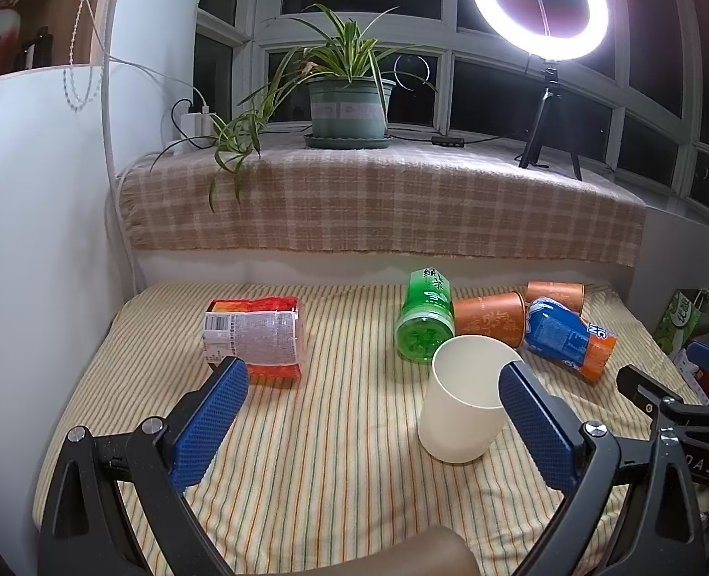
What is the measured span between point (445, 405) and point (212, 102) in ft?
3.333

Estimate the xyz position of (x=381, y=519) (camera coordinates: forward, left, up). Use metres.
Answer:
(0.187, -0.018, -0.178)

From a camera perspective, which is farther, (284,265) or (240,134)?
(284,265)

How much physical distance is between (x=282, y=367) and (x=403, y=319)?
13.3cm

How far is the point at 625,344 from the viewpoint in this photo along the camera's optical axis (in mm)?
329

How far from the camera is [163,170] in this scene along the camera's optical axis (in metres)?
0.371

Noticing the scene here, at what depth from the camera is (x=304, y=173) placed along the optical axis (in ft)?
1.235

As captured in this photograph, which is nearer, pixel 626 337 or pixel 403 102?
pixel 626 337

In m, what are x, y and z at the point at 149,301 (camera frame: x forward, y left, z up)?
(0.419, 0.331, -0.025)

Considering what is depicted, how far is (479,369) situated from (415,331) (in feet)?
0.297

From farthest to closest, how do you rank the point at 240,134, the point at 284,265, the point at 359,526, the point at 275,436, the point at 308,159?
the point at 284,265, the point at 308,159, the point at 240,134, the point at 275,436, the point at 359,526

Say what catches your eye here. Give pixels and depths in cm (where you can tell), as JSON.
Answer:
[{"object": "checked blanket", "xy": [370, 209], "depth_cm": 40.2}, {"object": "striped cloth", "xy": [320, 459], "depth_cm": 23.5}, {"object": "potted plant", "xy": [347, 104], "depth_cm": 41.0}, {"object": "red snack container", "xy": [257, 339], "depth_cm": 27.3}, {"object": "lit ring light", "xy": [540, 8]}, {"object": "white cup", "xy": [463, 404], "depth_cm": 18.1}]

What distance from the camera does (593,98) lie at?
856 mm

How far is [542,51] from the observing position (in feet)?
1.097

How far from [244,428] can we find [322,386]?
0.303 ft

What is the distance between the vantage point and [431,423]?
0.217m

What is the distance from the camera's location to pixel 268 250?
0.441m

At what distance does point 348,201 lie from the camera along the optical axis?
0.396m
